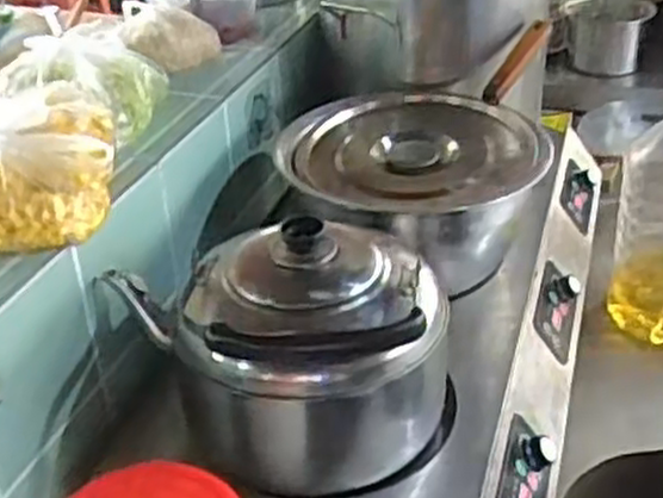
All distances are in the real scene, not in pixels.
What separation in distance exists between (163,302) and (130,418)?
0.545 feet

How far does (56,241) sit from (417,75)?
0.553 m

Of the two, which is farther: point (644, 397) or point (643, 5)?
point (643, 5)

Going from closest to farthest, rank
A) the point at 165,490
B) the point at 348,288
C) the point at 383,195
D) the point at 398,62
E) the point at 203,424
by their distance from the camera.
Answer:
the point at 165,490 → the point at 348,288 → the point at 203,424 → the point at 383,195 → the point at 398,62

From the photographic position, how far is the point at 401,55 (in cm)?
111.5

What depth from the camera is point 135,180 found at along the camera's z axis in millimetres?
849

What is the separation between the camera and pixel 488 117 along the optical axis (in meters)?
1.008

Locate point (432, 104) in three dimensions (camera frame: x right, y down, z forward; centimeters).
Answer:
(11.5, -16.6, 105.0)

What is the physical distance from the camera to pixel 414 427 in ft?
2.657

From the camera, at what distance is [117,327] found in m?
0.849

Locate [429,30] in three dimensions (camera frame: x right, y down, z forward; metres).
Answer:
(0.116, -0.257, 1.075)

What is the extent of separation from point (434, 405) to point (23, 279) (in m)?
0.371

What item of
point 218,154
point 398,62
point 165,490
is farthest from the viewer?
point 398,62

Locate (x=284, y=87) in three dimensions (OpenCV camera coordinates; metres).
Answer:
(-0.056, -0.193, 1.090)

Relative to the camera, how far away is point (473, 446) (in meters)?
0.791

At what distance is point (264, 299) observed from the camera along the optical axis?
722 mm

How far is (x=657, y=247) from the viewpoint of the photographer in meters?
1.171

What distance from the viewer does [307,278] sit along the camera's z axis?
733mm

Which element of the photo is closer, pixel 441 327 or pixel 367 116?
pixel 441 327

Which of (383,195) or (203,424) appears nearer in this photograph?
(203,424)

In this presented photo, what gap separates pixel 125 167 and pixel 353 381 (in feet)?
0.989

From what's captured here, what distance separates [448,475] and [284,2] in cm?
72.6

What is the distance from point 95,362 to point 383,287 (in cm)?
28.1
